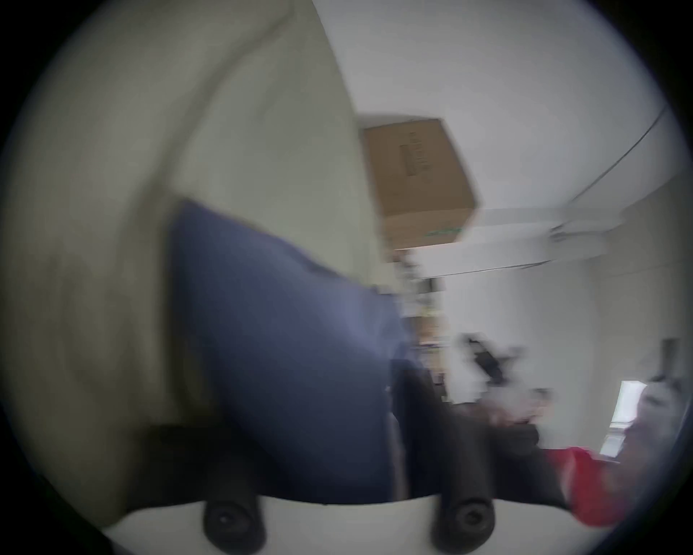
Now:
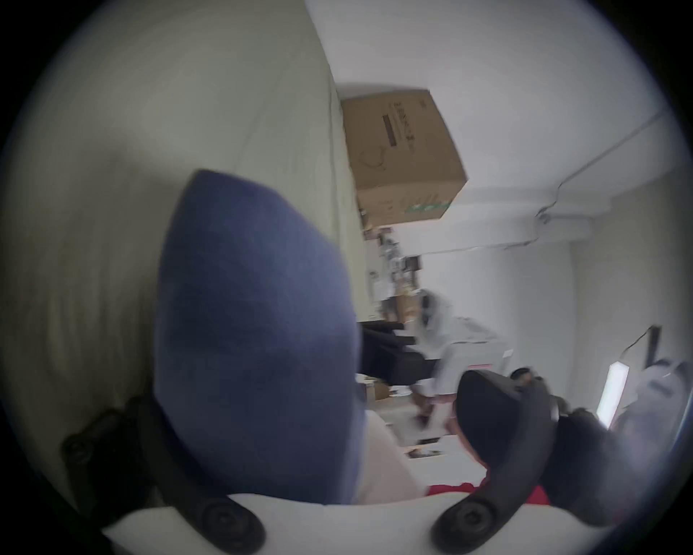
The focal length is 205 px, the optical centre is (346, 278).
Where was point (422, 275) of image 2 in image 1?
[444, 296]
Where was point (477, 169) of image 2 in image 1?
[491, 193]
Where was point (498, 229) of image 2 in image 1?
[514, 249]
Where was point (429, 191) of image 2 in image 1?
[444, 217]
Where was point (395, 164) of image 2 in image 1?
[413, 193]
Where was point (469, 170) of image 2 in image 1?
[484, 195]
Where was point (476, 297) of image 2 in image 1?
[493, 318]
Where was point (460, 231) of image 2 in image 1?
[477, 253]
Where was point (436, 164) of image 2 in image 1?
[450, 192]
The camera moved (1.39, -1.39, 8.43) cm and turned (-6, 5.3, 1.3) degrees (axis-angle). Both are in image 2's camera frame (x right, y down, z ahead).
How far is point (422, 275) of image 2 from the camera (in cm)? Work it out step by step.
In image 1: (444, 296)
Lens distortion: small
With the camera's turn undone = (444, 296) rotated by (6, -5.3, -1.3) degrees = (421, 272)
Disparity in y = 272 - 275 = -3 px, too small to triangulate
Estimated depth ≈ 296.4 cm
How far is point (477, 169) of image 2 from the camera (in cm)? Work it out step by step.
In image 1: (491, 193)
Lens distortion: too large to triangulate
Estimated depth ≈ 151.7 cm
